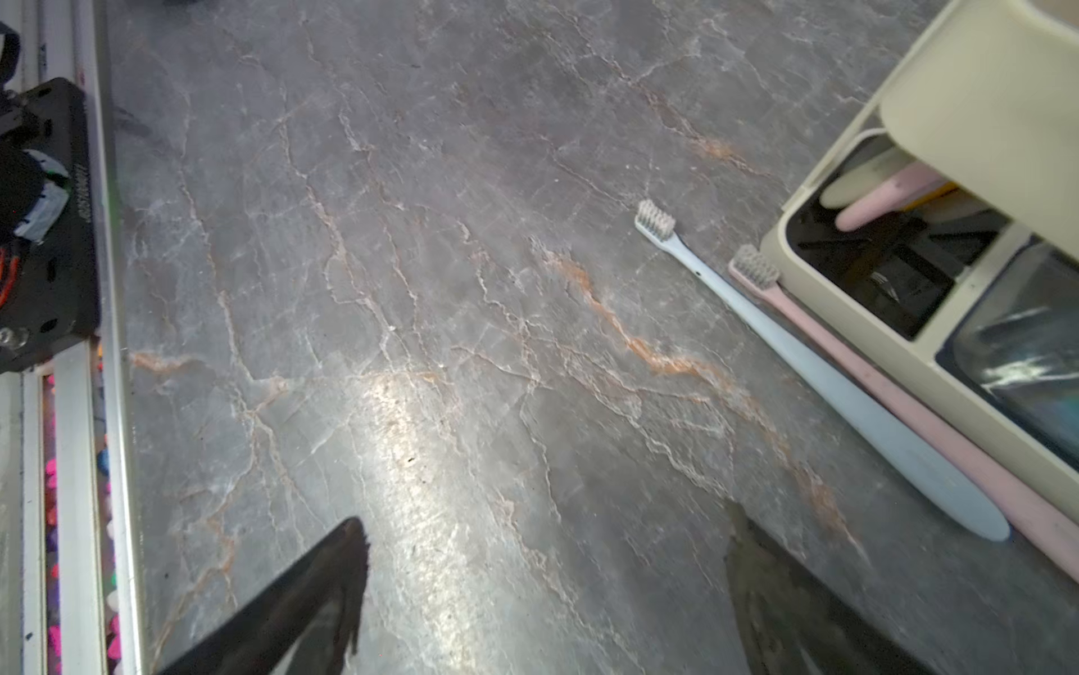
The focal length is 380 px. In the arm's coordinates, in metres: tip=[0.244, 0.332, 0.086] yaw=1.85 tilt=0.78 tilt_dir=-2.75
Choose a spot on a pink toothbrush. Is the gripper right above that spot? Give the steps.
Pink toothbrush: pixel (916, 179)
Going straight down, the gripper lands at: (562, 508)
Gap right in the picture: about 0.125 m
Gap up in the picture: about 0.106 m
Picture right, in the arm's axes = (cos(yaw), sin(yaw)) = (cos(1.85), sin(1.85)) = (-0.276, 0.961)
Picture up, in the arm's axes = (-sin(yaw), cos(yaw)) = (-0.961, -0.276)
Move = gap right * picture right + gap up * picture up = 0.125 * (-0.276, 0.961) + 0.106 * (-0.961, -0.276) = (-0.136, 0.091) m
Target = tip + move = (0.244, 0.332) + (-0.136, 0.091) = (0.108, 0.423) m
Distance to move = sqrt((-0.136)^2 + 0.091^2) = 0.164 m
Lined up (within 0.02 m)? 0.164 >= 0.02, so no
